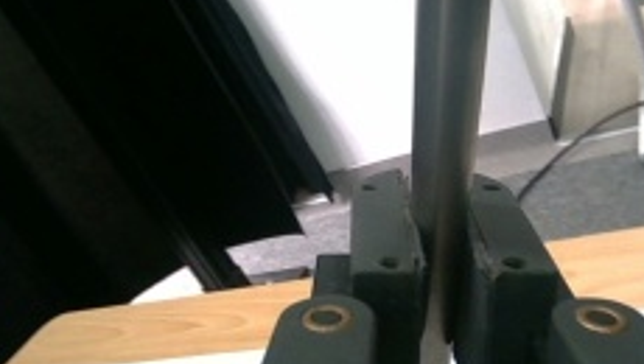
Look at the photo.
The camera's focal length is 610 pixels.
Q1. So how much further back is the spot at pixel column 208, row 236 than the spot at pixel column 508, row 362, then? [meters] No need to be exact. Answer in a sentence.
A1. The gap is 1.6m.

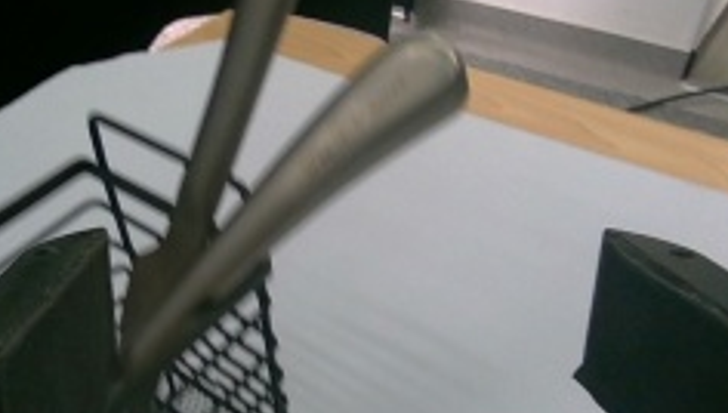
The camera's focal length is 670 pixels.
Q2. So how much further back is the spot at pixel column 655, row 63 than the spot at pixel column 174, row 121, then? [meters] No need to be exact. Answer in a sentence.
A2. The gap is 1.3m.

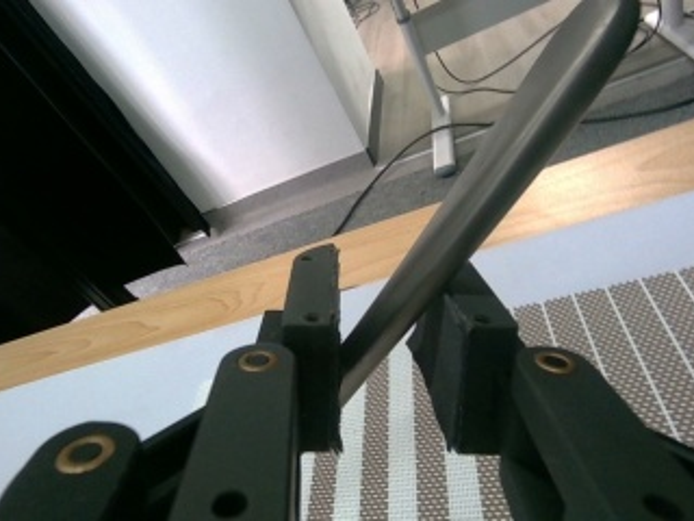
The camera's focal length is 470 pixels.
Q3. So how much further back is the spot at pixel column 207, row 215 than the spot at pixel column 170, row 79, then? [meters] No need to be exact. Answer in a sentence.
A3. The gap is 0.4m.

